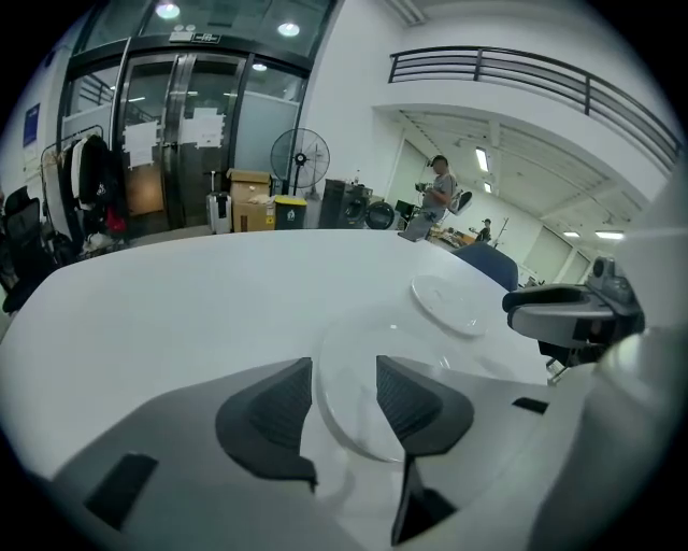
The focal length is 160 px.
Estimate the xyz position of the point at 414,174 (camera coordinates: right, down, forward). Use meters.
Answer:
(1.970, -2.855, 3.818)

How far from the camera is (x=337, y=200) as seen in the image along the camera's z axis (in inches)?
87.55

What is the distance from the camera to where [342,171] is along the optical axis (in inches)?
100.77

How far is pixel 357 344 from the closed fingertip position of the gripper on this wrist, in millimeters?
52

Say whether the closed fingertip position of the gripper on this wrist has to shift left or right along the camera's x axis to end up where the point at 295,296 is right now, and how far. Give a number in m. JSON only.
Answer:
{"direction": "left", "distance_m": 0.069}

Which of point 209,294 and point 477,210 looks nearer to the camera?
point 209,294

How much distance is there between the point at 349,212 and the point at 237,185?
5.226 ft

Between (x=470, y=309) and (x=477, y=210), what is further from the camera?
(x=477, y=210)

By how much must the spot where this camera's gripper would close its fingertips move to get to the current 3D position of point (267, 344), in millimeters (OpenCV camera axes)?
(-79, 9, 30)

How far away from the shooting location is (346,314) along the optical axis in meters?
0.19

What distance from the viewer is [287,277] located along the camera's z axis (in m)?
0.23

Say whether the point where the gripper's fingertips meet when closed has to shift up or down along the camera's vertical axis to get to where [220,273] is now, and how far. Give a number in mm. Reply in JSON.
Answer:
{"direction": "up", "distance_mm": 60}

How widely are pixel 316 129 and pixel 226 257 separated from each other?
276.2cm

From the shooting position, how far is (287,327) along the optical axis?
0.530ft

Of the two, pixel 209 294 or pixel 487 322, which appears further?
pixel 487 322

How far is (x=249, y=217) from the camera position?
5.430ft

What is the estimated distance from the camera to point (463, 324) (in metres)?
0.21

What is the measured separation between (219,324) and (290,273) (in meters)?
0.12

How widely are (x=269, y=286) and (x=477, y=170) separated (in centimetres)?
602.3

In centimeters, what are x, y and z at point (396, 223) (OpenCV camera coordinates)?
(127.9, -132.5, 368.0)

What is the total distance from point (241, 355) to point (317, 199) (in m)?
2.73

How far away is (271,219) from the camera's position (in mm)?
1806

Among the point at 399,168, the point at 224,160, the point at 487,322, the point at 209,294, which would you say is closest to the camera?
the point at 209,294

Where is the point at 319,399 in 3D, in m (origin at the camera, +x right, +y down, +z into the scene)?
(-0.018, 0.095, 0.110)

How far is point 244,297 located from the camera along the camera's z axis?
179 millimetres

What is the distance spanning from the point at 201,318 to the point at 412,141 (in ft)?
15.73

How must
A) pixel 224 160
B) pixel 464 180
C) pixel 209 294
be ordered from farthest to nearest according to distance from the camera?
pixel 464 180
pixel 224 160
pixel 209 294
